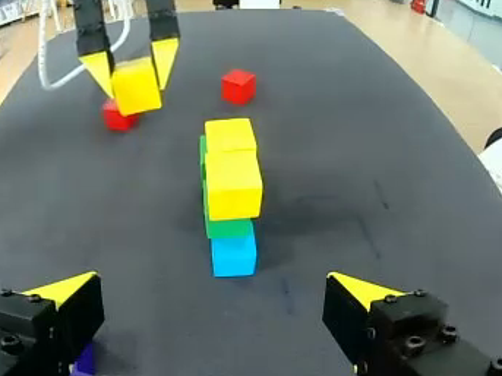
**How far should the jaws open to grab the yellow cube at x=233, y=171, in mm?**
30 millimeters

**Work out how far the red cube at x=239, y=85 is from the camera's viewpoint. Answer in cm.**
35 centimeters

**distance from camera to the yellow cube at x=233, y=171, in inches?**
7 inches

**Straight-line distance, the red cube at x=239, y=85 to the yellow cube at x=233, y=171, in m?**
0.21 meters

